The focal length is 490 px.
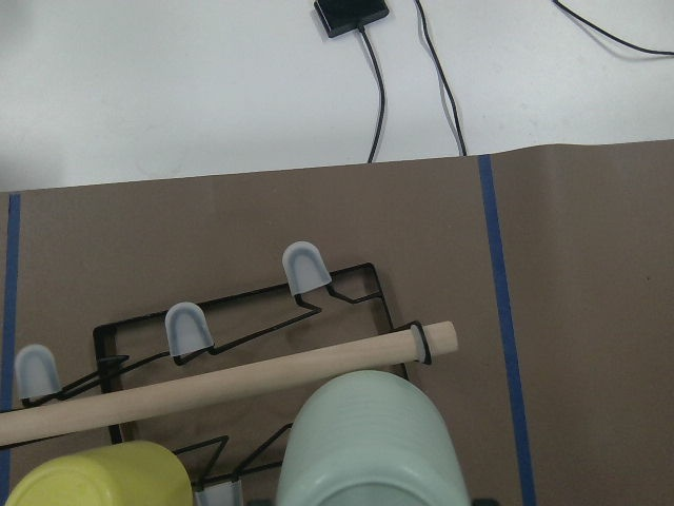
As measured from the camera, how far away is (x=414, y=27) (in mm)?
556

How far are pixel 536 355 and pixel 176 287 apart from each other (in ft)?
0.970

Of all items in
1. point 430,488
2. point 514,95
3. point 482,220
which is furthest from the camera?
point 514,95

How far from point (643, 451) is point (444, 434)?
0.293m

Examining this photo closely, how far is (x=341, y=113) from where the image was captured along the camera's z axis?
537 millimetres

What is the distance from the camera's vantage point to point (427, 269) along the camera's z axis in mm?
401

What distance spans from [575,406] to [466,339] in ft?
0.318

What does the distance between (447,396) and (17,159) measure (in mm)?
510

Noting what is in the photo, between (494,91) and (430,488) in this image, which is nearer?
(430,488)

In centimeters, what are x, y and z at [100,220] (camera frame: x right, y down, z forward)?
(-20.1, -2.9, 41.5)

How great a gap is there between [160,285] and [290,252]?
0.675ft

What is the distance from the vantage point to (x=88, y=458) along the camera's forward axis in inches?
9.27

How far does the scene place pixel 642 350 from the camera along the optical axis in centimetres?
38.5

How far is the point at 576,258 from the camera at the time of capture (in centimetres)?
39.9

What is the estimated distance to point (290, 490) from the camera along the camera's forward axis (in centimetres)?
14.5

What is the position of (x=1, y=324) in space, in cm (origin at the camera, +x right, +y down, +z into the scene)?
(-27.5, 5.7, 39.9)

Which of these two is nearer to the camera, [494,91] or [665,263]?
[665,263]

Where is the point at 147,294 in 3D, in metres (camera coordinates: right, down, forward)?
(-0.156, 0.033, 0.404)

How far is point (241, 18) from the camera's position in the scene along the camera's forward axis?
56.2 cm

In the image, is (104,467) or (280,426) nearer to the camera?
(104,467)

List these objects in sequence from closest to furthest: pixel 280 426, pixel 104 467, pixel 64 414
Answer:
pixel 64 414 → pixel 104 467 → pixel 280 426

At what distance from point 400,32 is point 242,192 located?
287 mm

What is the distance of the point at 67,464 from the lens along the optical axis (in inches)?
9.03
